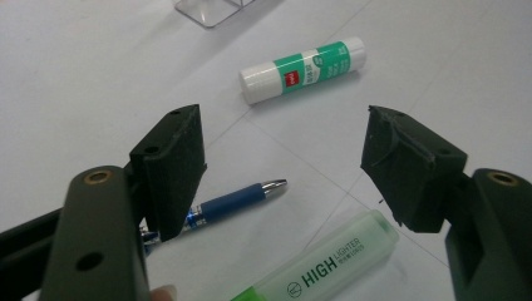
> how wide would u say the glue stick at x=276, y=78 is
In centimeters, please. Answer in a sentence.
The estimated width of the glue stick at x=276, y=78 is 2.3 cm.
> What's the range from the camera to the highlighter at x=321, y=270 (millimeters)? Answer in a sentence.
The highlighter at x=321, y=270 has a depth from the camera of 139 mm.
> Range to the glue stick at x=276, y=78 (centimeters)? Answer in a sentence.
In this image, the depth of the glue stick at x=276, y=78 is roughly 19.4 cm.
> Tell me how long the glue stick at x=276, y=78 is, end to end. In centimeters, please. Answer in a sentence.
Measured along its longest side, the glue stick at x=276, y=78 is about 9.6 cm.
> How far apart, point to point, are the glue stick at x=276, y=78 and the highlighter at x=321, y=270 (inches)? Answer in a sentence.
A straight line from the glue stick at x=276, y=78 to the highlighter at x=321, y=270 would be 5.0 in long.
